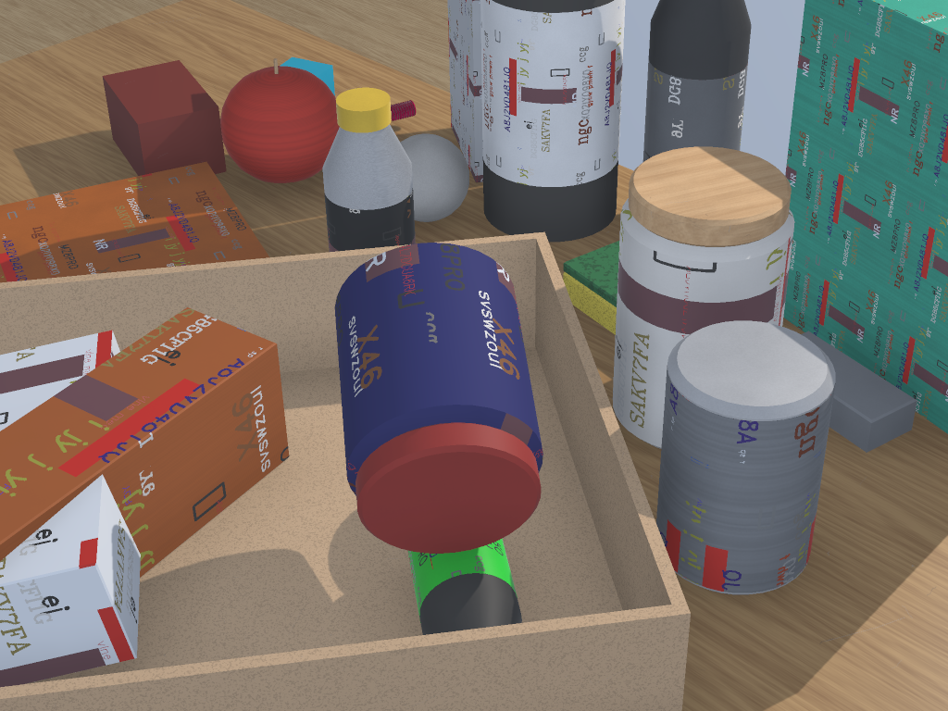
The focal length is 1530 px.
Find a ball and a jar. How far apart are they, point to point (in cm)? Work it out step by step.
Ball: pixel (436, 176), depth ≈ 96.8 cm
Jar: pixel (693, 264), depth ≈ 72.9 cm
Difference across the image ≈ 14.6 cm
Depth difference = 96.8 - 72.9 = 23.9 cm
Total distance = √(difference across the image² + depth difference²) = √(14.6² + 23.9²) = 28.0 cm
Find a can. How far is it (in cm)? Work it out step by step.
Location: (742, 455)
Edge pixels: (736, 593), (754, 322)
Span in the image = √((754 - 736)² + (593 - 322)²) = 272 px
Real span ≈ 12.6 cm
Depth = focal length × real span / span in the image = 1530 × 12.6 / 272 = 70.9 cm
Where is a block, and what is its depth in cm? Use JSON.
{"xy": [164, 118], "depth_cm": 102.5}
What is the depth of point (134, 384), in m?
0.73
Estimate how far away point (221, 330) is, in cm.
76.8
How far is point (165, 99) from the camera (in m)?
1.05
